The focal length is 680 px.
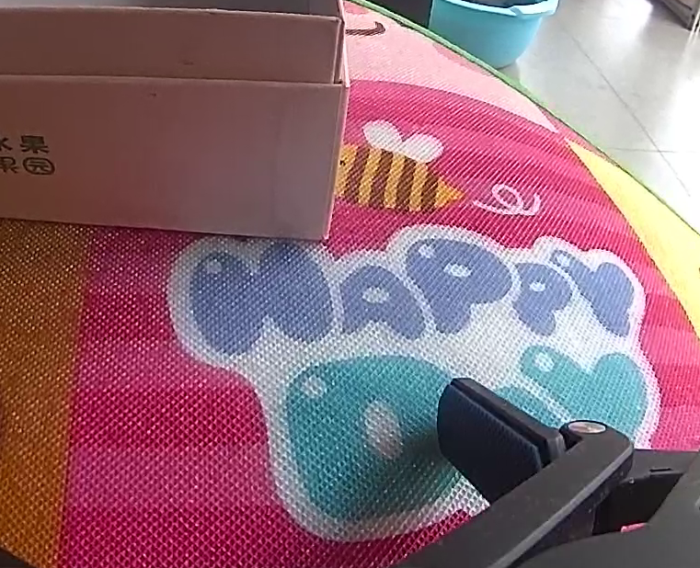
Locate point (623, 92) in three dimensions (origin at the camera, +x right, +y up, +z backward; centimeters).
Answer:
(62.7, 40.5, -141.0)

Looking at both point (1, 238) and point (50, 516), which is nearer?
point (50, 516)

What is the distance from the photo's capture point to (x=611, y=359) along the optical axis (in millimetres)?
182

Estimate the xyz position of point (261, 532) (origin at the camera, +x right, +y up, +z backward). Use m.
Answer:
(-0.016, -0.050, -0.132)

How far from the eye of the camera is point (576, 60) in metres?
1.473

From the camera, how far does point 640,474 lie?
0.295ft

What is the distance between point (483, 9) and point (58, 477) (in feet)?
3.991

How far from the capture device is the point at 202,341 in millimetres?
163

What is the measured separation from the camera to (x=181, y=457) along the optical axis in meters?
0.141

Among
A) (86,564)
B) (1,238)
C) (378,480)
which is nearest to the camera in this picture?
(86,564)

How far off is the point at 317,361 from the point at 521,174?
111 millimetres

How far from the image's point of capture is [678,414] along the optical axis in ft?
0.575

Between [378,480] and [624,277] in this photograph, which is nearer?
[378,480]

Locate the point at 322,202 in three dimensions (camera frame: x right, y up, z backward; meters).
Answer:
(-0.007, 0.021, -0.178)

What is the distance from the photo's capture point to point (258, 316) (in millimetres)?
170

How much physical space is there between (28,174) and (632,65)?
1625mm

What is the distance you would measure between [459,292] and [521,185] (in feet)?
0.202

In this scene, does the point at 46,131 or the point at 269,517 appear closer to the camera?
the point at 269,517

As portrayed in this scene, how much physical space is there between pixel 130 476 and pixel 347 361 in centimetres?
5.8

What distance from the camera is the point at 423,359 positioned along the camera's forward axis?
0.169m

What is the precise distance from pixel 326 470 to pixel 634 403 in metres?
0.088

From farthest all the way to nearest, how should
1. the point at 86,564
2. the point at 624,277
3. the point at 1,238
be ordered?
the point at 624,277, the point at 1,238, the point at 86,564

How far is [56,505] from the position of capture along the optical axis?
128 mm
